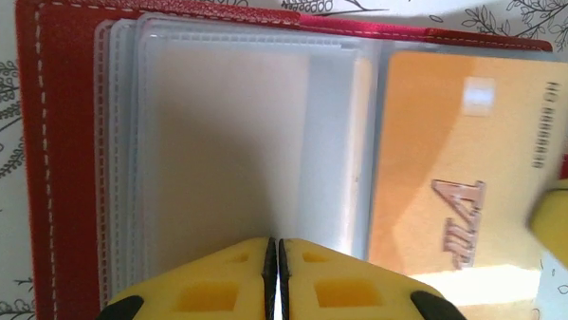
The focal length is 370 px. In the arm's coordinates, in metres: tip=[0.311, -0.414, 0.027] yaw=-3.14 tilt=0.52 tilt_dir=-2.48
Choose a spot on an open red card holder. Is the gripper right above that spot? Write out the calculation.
Open red card holder: pixel (58, 175)
Where the gripper would land: (262, 239)
Error right in the picture ≈ -0.047 m
Error up in the picture ≈ 0.025 m
Picture right, in the arm's axes = (cos(yaw), sin(yaw)) = (cos(-3.14), sin(-3.14)) = (-1.000, -0.002)
Picture up, in the arm's axes = (-sin(yaw), cos(yaw)) = (0.002, -1.000)
Move = error right × picture right + error up × picture up = -0.047 × (-1.000, -0.002) + 0.025 × (0.002, -1.000) = (0.047, -0.025) m
Goal = tip + move = (0.311, -0.414) + (0.047, -0.025) = (0.358, -0.439) m
Length of the move = √(0.047² + (-0.025)²) = 0.053 m
Lined up (within 0.02 m)? 0.053 ≥ 0.02, so no
